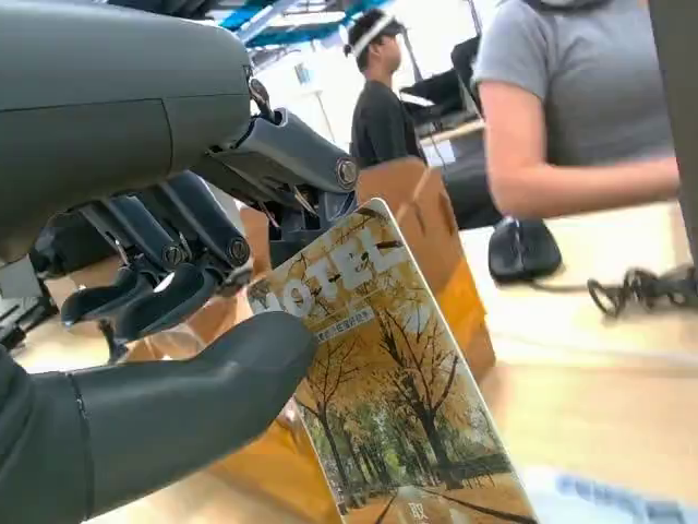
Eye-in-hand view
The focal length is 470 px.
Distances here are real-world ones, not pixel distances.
distance between the spot at (554, 38) and the spot at (551, 84)	0.054 meters
camera-to-spot at (612, 74) distance	0.596 meters
the spot at (551, 84) depth value	0.627 meters
the spot at (556, 43) z distance from camera	0.610 meters
the spot at (554, 38) distance to camera	0.610 meters
the spot at (556, 43) distance from the spot at (612, 74)	0.078 meters
